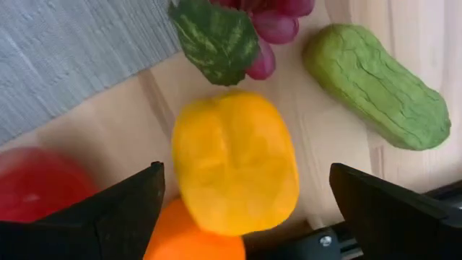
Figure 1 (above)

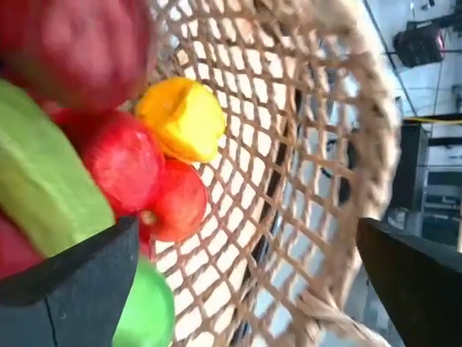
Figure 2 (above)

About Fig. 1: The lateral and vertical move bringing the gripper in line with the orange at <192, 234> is 3.4 centimeters left and 5.8 centimeters down.
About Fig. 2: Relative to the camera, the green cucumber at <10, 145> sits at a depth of 14.7 centimeters.
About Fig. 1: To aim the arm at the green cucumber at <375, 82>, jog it 7.5 centimeters right and 3.5 centimeters up.
